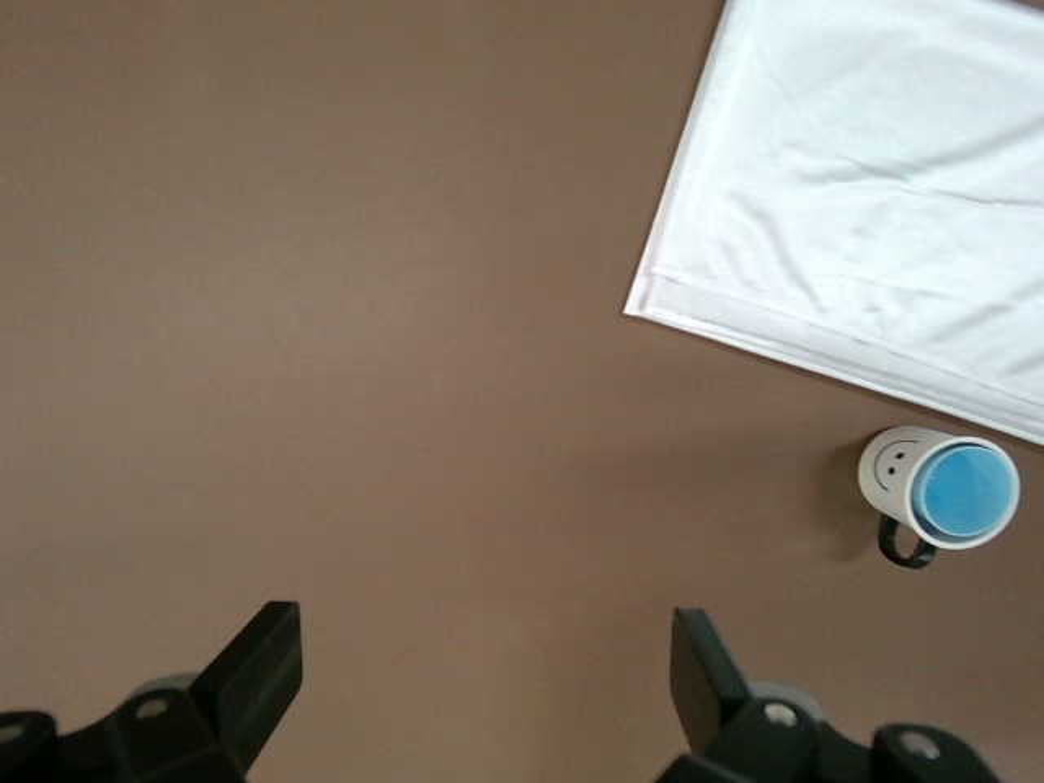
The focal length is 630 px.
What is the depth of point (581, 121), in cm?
56.3
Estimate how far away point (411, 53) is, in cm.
55.6
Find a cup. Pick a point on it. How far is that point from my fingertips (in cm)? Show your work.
Where the fingertips would meet: pixel (487, 637), depth ≈ 16.4 cm
Cup: pixel (933, 482), depth ≈ 51.6 cm
Forward = object depth - fingertip depth = 51.6 - 16.4 = 35.2 cm
Right of the fingertips ≈ 34.5 cm
Down from the fingertips ≈ 0.7 cm
Distance = sqrt(forward^2 + right^2 + down^2) = sqrt(35.2^2 + 34.5^2 + 0.7^2) = 49.3 cm
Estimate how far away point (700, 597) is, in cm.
61.0
